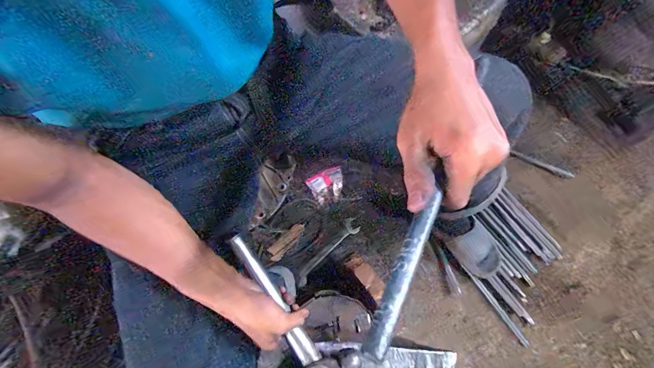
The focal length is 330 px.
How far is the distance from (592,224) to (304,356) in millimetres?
922

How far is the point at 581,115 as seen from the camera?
1007 millimetres

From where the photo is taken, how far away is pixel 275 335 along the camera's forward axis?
1.363 ft

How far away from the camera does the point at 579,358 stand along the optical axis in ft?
2.738

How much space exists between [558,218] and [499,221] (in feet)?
0.644

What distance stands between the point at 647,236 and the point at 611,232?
0.088 metres

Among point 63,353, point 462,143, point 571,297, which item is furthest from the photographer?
point 571,297

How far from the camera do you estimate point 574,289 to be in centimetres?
89.0

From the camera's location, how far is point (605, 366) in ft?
2.716

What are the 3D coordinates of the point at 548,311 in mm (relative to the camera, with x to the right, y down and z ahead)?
(580, 332, 865)

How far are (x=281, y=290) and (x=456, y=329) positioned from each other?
577 mm

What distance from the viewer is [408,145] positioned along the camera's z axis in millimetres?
270

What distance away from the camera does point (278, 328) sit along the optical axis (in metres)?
0.396

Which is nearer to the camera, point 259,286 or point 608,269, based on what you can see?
point 259,286

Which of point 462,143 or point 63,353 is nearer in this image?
point 462,143

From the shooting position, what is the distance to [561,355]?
0.836 meters

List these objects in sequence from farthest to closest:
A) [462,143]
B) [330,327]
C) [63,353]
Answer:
[63,353] > [330,327] > [462,143]

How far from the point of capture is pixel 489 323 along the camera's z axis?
2.738 ft

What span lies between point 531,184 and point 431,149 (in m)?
0.866

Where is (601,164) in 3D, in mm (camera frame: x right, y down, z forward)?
(809, -58, 977)

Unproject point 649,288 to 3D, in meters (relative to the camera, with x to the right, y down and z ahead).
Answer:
(0.853, 0.277, 0.876)

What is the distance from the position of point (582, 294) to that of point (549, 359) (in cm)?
20.0

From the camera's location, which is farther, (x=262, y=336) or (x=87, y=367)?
(x=87, y=367)
